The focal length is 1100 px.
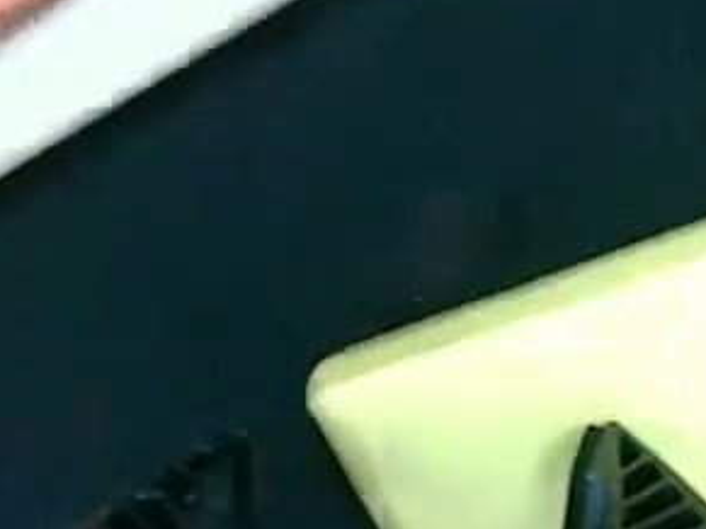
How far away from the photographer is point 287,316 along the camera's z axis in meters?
0.131

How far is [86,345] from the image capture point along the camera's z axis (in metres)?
0.136

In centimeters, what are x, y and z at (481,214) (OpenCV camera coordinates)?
(1.4, -0.5, 12.2)

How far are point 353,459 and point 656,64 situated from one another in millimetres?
57

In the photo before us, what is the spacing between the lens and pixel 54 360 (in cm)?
13.7

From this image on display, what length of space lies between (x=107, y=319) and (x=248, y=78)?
0.119ft

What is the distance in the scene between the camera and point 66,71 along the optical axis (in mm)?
109

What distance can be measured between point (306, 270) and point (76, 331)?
30 mm

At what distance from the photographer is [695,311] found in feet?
0.397

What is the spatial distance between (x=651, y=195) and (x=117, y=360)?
6.6cm

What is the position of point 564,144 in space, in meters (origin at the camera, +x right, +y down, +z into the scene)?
(0.022, -0.013, 0.118)

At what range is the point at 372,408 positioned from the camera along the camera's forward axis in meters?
0.128

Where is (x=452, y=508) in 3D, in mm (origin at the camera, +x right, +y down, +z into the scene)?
(12, 30, 135)

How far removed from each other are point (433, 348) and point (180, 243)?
31 mm

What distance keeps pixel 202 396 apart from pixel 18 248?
2.9cm

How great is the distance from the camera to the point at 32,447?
0.144 meters

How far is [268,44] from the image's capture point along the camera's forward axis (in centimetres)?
11.5

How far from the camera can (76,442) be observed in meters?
0.143
